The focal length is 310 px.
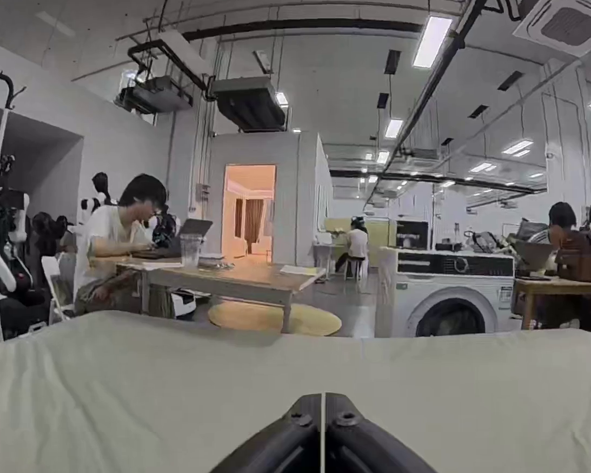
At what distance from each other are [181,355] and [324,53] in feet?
23.844

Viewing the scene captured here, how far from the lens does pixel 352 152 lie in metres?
8.242

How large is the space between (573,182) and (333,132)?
20.179 ft

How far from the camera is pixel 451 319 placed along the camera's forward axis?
4.154 ft

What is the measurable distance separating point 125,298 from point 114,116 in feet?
14.886

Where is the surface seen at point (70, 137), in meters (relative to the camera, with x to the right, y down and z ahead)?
(-3.515, -1.597, 3.873)

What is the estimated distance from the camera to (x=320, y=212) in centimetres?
692.7

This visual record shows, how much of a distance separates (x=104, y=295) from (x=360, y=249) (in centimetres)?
510.3

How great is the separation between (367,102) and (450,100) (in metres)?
2.388

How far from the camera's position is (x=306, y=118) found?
8258mm

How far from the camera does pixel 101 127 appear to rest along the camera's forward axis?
4322 mm

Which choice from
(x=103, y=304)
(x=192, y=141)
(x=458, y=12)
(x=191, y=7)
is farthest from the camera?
(x=192, y=141)

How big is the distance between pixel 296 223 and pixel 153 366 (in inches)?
224.63

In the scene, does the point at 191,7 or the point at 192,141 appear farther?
the point at 192,141

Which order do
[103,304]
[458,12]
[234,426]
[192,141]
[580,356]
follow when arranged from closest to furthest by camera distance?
[234,426], [580,356], [103,304], [458,12], [192,141]

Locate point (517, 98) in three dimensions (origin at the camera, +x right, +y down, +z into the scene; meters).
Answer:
(5.790, -3.836, 6.280)

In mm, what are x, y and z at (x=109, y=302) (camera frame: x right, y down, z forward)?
(-996, 333, 1434)

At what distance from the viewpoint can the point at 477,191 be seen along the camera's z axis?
731.0cm

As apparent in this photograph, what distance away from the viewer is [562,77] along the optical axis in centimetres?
449.7

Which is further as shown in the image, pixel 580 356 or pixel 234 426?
pixel 580 356

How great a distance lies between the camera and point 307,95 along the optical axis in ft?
26.434

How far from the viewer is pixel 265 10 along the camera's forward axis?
464.6 centimetres

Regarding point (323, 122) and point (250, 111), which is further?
point (323, 122)
